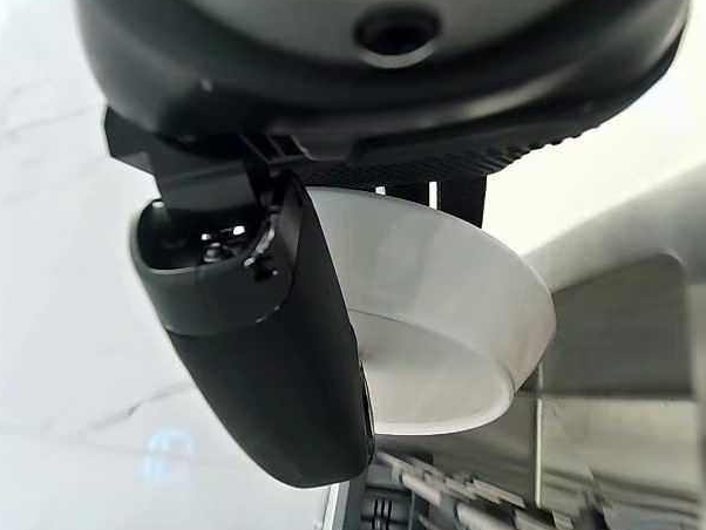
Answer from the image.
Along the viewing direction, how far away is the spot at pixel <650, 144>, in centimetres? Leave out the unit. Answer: 18.1
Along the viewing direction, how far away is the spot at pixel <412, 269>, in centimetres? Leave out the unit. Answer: 10.0
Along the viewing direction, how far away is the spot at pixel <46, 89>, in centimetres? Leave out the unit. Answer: 52.1
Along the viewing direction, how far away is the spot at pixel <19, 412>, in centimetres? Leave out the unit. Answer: 39.8
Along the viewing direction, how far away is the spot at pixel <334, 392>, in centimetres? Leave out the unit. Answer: 7.0
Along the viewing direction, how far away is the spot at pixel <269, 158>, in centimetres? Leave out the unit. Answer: 6.0
